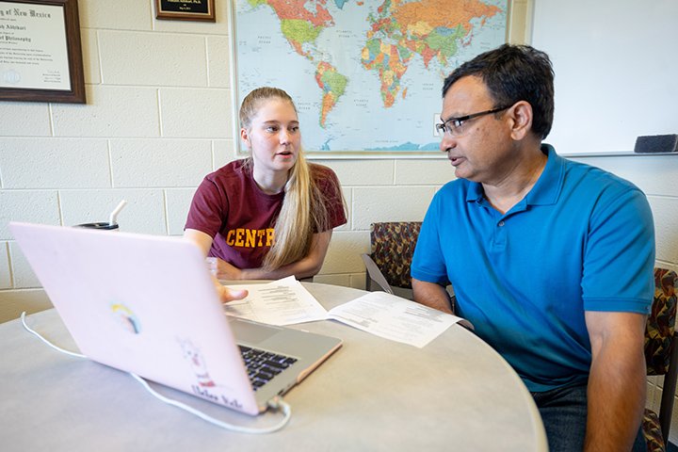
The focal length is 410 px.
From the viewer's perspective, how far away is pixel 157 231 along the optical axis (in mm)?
2000

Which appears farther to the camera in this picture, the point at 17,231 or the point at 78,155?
the point at 78,155

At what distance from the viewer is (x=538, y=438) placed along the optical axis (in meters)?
0.53

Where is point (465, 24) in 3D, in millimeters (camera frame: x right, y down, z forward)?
(663, -1057, 2156)

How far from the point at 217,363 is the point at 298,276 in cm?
113

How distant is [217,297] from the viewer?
445mm

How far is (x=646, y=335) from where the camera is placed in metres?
1.09

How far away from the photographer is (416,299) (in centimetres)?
124

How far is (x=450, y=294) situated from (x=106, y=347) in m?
1.15

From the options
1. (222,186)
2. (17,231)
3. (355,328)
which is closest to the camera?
(17,231)

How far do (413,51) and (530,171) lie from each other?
1295mm

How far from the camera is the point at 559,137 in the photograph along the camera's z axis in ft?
6.64

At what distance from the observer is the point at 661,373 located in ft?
3.52

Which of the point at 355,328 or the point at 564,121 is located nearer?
the point at 355,328

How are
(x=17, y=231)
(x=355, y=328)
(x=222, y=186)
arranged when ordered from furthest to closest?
(x=222, y=186) → (x=355, y=328) → (x=17, y=231)

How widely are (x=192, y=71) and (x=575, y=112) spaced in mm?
1798

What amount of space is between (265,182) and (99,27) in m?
1.05

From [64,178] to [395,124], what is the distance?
1.61m

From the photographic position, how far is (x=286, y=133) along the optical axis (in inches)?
60.7

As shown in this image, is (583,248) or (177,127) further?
(177,127)

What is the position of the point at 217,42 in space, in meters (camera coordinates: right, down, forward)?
(-0.57, -0.86, 1.93)

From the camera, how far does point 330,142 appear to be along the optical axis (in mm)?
2129

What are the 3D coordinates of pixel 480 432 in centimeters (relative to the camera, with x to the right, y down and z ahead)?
(19, 27, 54)
